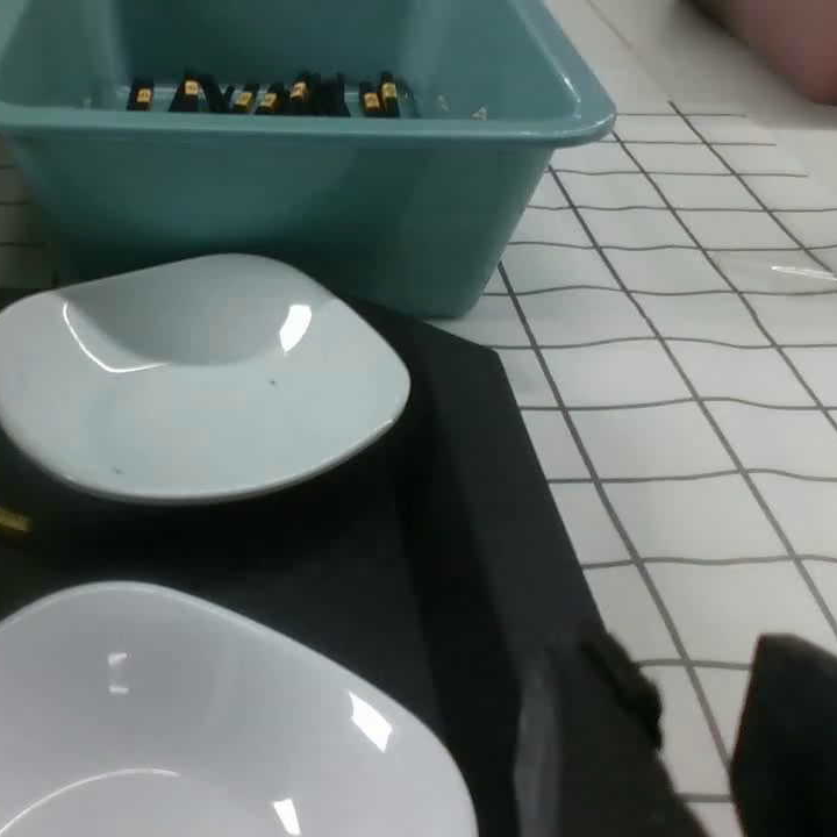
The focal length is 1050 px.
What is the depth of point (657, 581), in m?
0.320
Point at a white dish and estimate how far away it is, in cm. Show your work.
Position in the image: (195, 379)
Edge pixels: (1, 426), (384, 341)
Size in the image = √((384 - 1)² + (426 - 341)²) = 392 px
Physical size ≈ 13.0 cm
Depth = focal length · physical size / size in the image = 1050 · 13.0 / 392 = 34.8 cm
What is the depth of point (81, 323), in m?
0.373
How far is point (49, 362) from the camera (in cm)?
35.3
